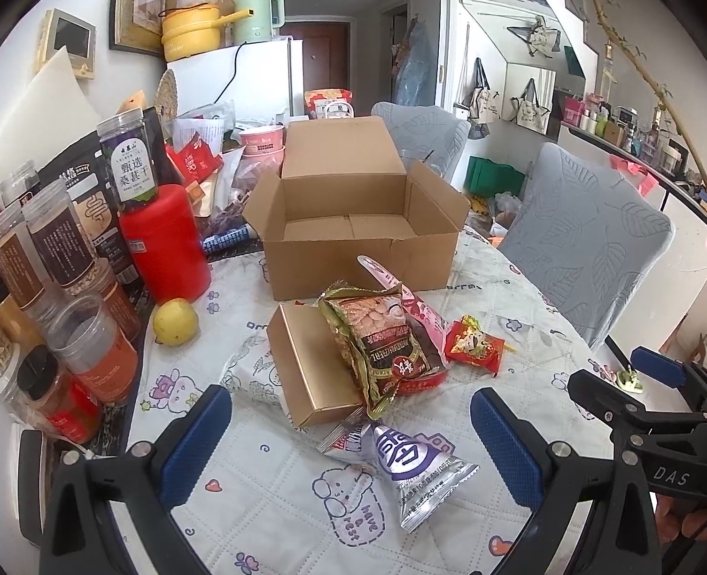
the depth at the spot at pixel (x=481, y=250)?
458 mm
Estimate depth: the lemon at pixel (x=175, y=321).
278 mm
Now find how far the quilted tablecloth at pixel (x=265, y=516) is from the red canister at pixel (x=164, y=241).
310 mm
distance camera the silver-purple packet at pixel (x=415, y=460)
169 mm
